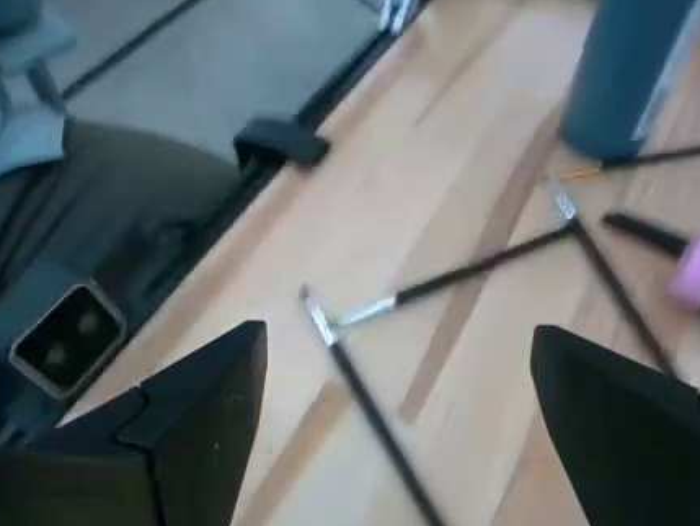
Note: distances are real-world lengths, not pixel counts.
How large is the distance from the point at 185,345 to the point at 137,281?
0.142 ft

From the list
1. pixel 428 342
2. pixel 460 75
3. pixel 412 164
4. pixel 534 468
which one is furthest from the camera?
pixel 460 75

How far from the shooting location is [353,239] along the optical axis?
290 mm

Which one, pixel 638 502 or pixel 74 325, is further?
pixel 74 325

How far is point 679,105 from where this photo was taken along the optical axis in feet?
1.09

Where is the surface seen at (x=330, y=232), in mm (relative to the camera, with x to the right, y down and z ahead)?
(-11, -17, 294)

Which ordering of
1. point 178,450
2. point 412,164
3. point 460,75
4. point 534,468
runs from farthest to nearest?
point 460,75, point 412,164, point 534,468, point 178,450

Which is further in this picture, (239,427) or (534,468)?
(534,468)

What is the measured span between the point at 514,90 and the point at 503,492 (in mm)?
254

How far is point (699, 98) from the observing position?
1.094 feet

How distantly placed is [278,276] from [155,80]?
173.6cm

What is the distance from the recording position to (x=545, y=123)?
33.0cm

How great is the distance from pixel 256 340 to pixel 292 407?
0.15 metres

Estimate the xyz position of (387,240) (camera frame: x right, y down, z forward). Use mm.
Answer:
(20, -12, 288)

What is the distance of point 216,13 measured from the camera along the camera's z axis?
78.94 inches

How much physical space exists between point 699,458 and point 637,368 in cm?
2.2

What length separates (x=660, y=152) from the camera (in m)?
0.31

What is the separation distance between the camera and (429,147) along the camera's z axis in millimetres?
326

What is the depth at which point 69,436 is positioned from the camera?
0.202 ft

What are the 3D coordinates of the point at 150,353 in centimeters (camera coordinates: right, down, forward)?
(-9.7, 4.4, 25.9)

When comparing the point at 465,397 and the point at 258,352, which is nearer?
the point at 258,352

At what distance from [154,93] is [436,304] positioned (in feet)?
5.66

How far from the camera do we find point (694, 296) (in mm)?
234
